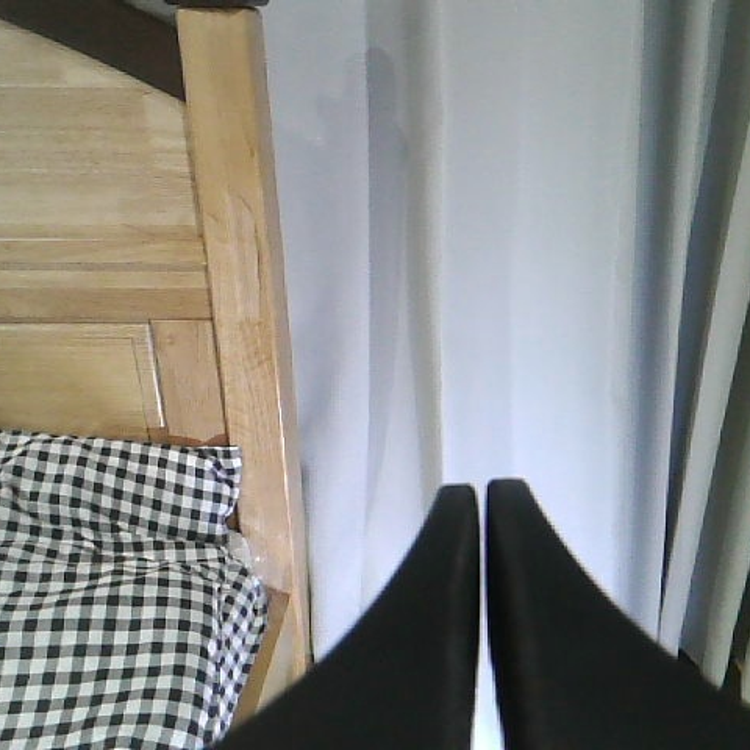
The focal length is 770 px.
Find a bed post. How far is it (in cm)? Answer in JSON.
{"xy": [219, 39], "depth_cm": 68.3}
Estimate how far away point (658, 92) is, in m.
0.907
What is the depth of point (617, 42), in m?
0.814
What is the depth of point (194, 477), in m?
0.821
